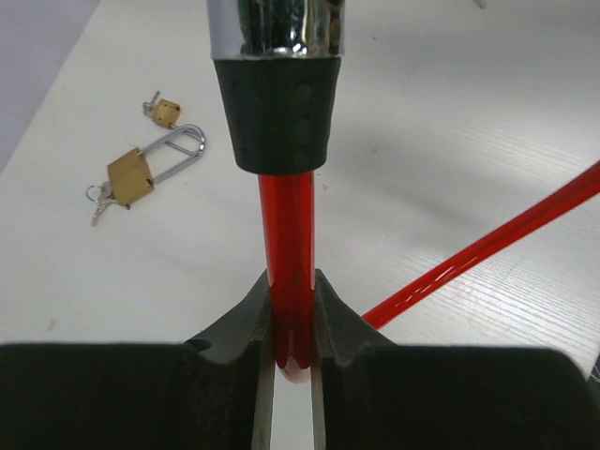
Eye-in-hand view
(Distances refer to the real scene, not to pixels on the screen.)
- the spot at pixel (176,162) to the spot at pixel (336,247) straight line: 214 mm.
- nearer of the spot at pixel (345,210) and the spot at pixel (176,162): The spot at pixel (345,210).
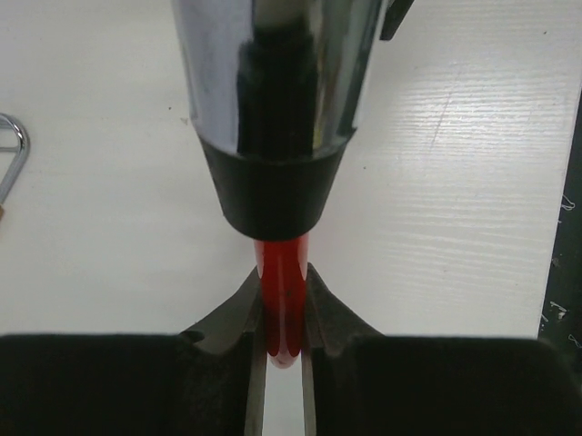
- the spot at pixel (51,151) to the spot at pixel (558,153) straight line: 387 mm.
- nearer of the spot at pixel (558,153) and the spot at pixel (129,128): The spot at pixel (558,153).
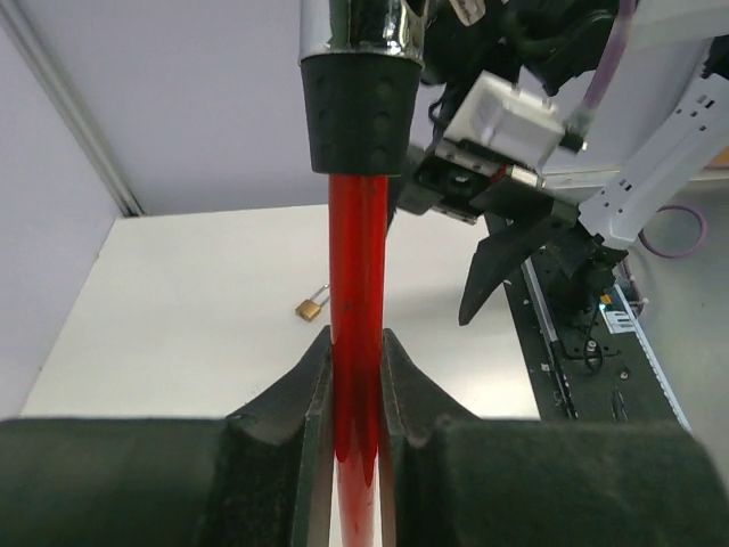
- the spot at pixel (373,341) to the spot at pixel (393,68) straight line: 58 mm.
- nearer of the spot at pixel (393,68) and the spot at pixel (373,341): The spot at pixel (393,68).
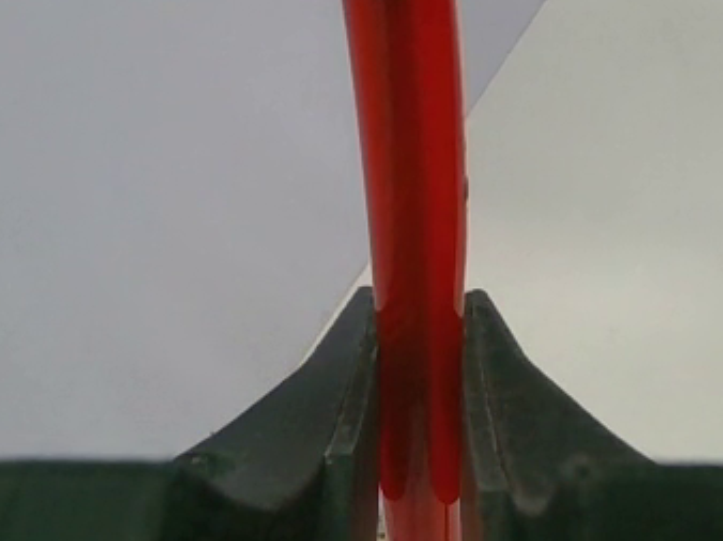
- the spot at pixel (146,133) to the spot at pixel (409,289) straight line: 545 mm.
- nearer of the spot at pixel (146,133) and the spot at pixel (409,289): The spot at pixel (409,289).
